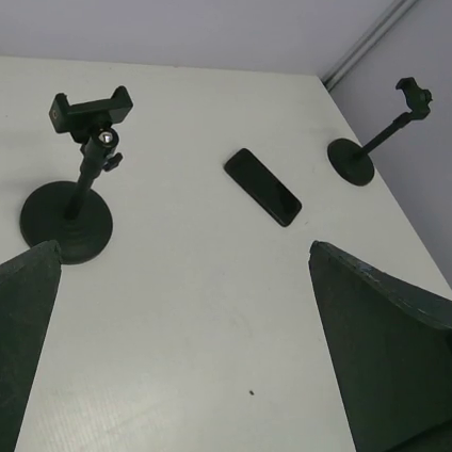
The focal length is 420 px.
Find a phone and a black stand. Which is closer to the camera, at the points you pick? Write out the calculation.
Phone: pixel (244, 166), depth ≈ 71.0 cm
Black stand: pixel (349, 158), depth ≈ 84.9 cm
Depths: 71.0 < 84.9
Closer: phone
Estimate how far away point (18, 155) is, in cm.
54.5
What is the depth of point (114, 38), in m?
0.671
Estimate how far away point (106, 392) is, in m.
0.446
